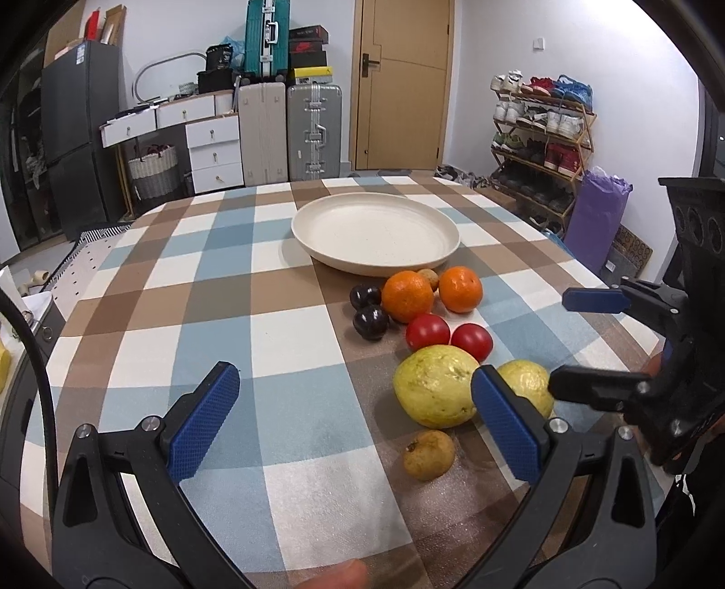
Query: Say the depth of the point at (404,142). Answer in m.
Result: 2.266 m
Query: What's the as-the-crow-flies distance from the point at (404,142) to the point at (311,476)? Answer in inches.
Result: 101.9 in
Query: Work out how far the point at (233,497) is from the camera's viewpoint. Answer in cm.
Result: 10.8 cm
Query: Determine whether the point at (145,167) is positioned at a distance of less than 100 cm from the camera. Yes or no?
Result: No
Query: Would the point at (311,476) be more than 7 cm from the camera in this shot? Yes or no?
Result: Yes
